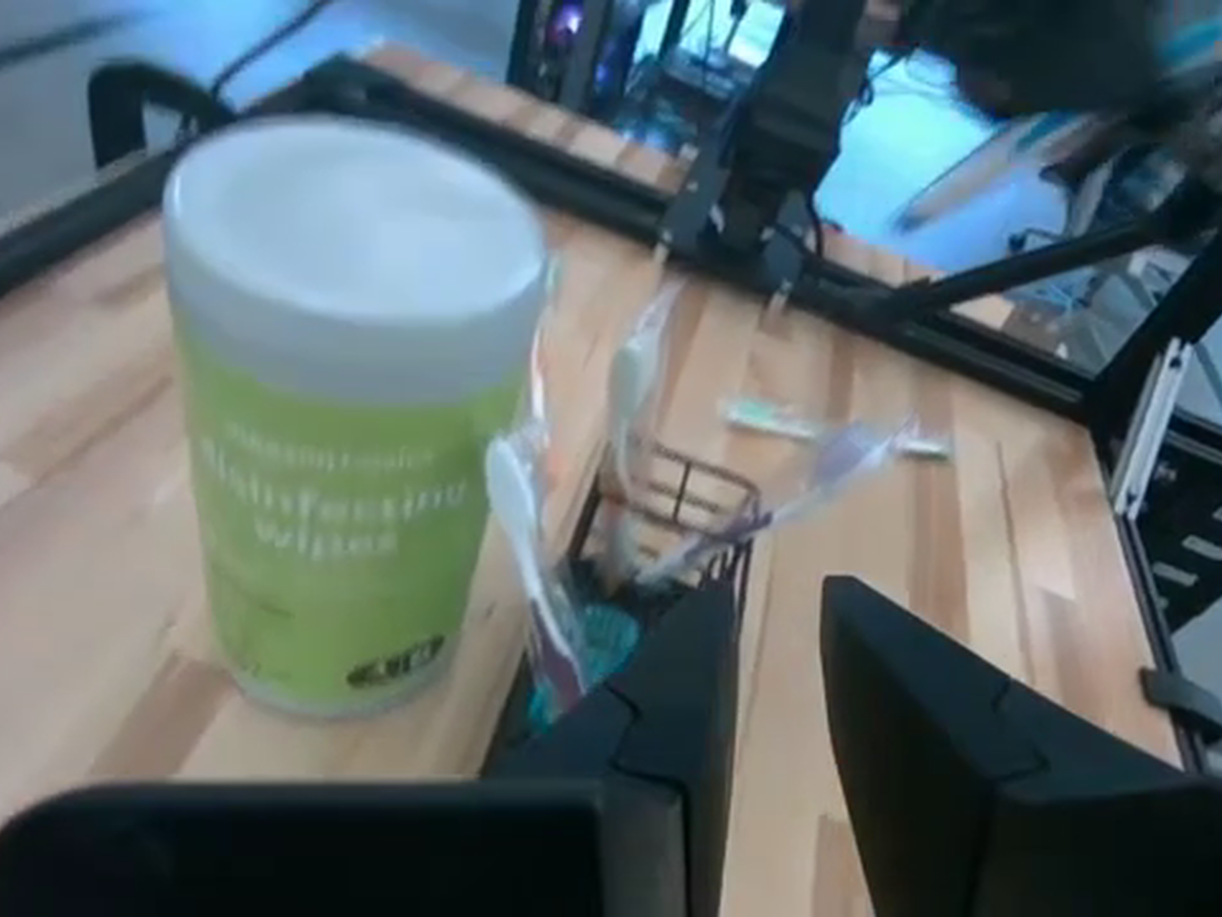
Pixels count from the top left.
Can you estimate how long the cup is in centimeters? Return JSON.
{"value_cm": 22.3}
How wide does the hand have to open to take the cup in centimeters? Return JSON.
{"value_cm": 10.3}
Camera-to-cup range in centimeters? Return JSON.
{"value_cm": 23.4}
